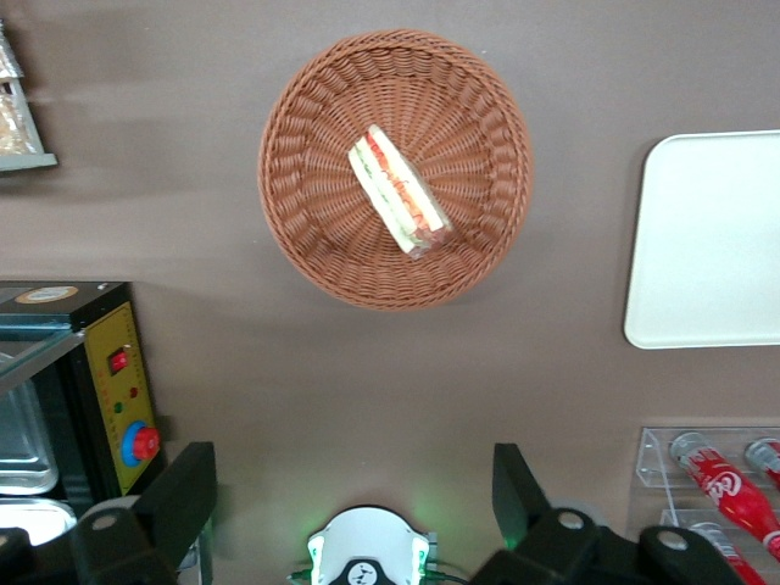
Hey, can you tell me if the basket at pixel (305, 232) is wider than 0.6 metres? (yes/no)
no
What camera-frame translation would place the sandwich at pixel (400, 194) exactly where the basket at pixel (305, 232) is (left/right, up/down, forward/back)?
left: 0.110 metres, then down: 0.024 metres, then forward: 0.093 metres
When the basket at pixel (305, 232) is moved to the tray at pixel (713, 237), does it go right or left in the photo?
right
